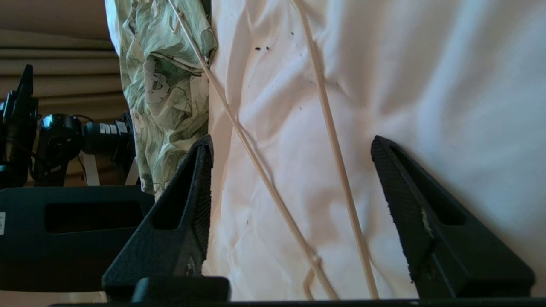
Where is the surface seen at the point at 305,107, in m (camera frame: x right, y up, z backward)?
(0.017, 0.026, -0.151)

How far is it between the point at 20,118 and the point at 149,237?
714mm

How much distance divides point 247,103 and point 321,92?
0.077 meters

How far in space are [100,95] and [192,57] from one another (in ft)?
4.717

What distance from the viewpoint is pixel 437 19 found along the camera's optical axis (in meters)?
0.088

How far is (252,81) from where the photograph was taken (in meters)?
0.190

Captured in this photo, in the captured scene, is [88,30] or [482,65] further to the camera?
[88,30]

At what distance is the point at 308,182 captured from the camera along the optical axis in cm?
15.9

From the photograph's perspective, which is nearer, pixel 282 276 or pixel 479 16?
pixel 479 16

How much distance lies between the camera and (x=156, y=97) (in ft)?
0.861

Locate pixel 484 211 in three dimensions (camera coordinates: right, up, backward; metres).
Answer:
(0.067, -0.018, -0.088)

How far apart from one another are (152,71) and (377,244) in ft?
0.804

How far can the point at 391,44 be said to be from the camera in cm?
10.3

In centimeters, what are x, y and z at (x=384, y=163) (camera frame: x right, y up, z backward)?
(4.1, -0.3, -10.4)

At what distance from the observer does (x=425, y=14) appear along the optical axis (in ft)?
0.298

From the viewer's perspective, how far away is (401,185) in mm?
89

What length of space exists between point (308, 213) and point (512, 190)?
100 mm

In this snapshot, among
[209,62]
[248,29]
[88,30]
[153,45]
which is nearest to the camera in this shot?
[248,29]

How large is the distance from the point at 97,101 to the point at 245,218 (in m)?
1.538

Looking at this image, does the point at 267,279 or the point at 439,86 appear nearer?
the point at 439,86

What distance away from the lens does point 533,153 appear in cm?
7.5

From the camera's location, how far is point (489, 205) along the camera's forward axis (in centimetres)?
8.6

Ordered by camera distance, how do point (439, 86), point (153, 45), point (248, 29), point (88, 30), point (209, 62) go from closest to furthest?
point (439, 86)
point (248, 29)
point (209, 62)
point (153, 45)
point (88, 30)
